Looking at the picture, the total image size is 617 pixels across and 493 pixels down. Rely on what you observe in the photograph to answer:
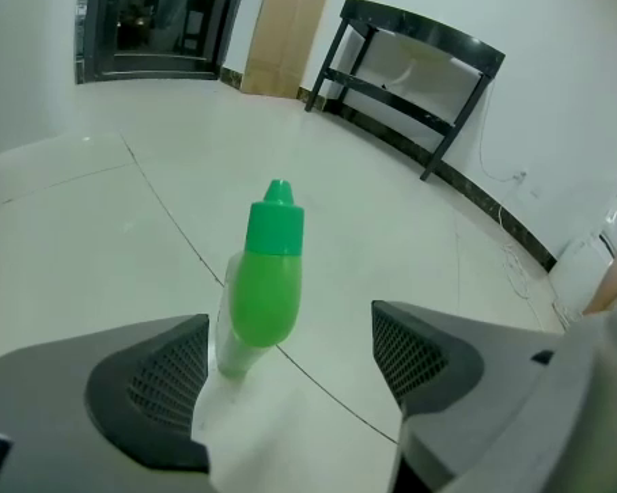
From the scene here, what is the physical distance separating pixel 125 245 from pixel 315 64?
1830 mm

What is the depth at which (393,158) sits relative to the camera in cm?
122.2

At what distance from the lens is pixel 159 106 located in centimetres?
57.3

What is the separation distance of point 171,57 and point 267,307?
1.64 m

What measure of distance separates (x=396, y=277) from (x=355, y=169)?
1.711ft

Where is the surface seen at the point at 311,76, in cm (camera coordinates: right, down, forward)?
(5.6, -139.5, 134.4)

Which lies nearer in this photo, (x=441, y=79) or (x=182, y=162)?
(x=182, y=162)

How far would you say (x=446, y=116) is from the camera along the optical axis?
115.8 centimetres

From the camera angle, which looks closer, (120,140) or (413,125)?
(120,140)

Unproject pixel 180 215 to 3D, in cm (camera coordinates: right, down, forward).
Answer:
(-23.5, -5.1, 33.1)

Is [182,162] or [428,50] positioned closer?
[182,162]

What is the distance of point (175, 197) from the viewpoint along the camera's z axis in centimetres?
35.0

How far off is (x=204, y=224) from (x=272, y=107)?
3.429 ft

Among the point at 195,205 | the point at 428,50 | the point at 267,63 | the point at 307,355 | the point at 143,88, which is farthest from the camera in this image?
the point at 267,63

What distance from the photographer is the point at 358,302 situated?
0.37m

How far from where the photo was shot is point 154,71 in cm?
76.6

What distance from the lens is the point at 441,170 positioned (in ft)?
4.53

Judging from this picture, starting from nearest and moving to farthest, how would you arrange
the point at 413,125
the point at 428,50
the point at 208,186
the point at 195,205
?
the point at 195,205, the point at 208,186, the point at 428,50, the point at 413,125

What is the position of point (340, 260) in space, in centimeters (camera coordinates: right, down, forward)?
(6.6, 2.9, 42.6)

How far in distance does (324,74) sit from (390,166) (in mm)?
770

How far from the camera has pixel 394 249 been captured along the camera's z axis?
0.53 meters

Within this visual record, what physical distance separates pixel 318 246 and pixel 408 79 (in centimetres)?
159.8

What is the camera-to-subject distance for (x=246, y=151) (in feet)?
1.87
